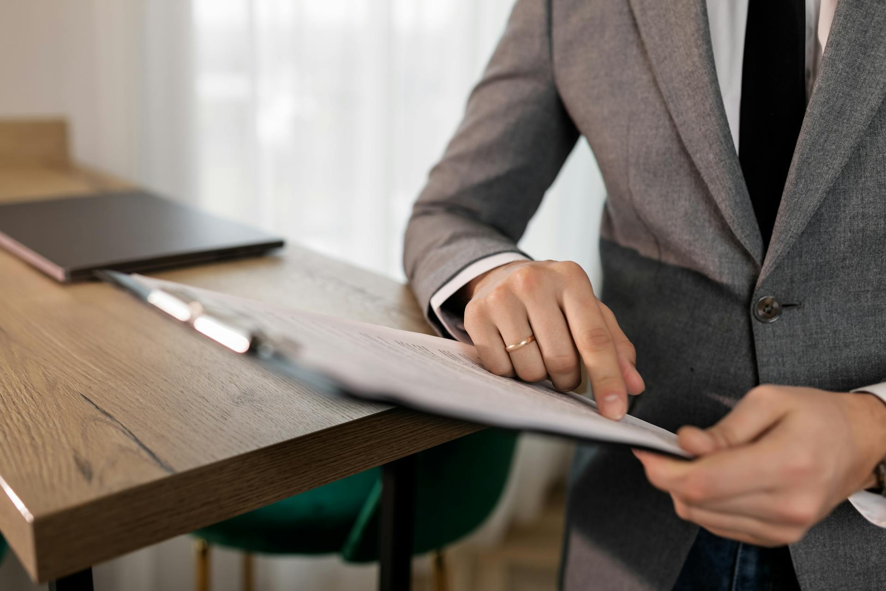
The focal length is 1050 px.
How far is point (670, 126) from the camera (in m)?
0.74
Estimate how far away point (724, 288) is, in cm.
71.1
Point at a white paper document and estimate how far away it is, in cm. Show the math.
Pixel: (430, 373)
Endpoints: (133, 275), (682, 453)
Span in the image = sqrt((682 - 133)^2 + (453 - 275)^2) = 577 px
Real span ≈ 27.0 cm
Depth = focal length * real span / span in the image = 1050 * 27.0 / 577 = 49.1 cm
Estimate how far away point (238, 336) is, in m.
0.49
